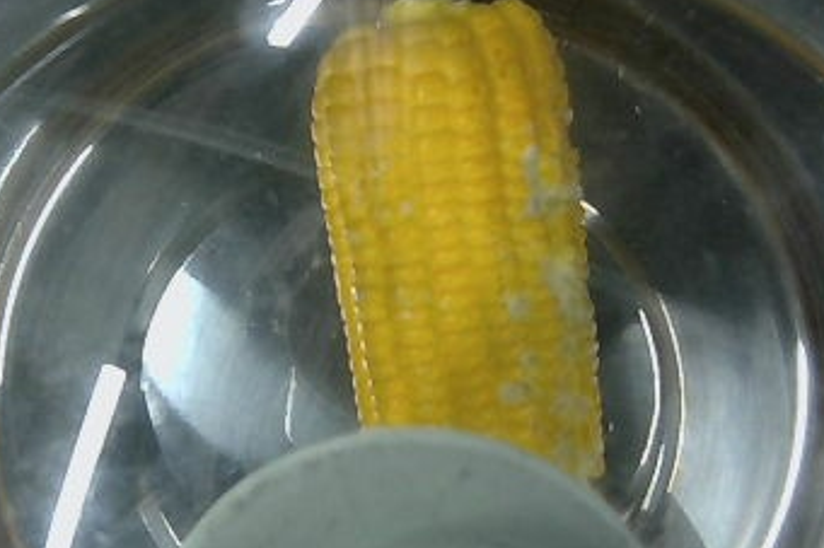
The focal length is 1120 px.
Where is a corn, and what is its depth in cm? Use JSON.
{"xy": [448, 165], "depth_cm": 20.8}
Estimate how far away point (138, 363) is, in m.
0.26
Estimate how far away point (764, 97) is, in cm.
19.8
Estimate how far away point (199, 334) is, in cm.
26.9
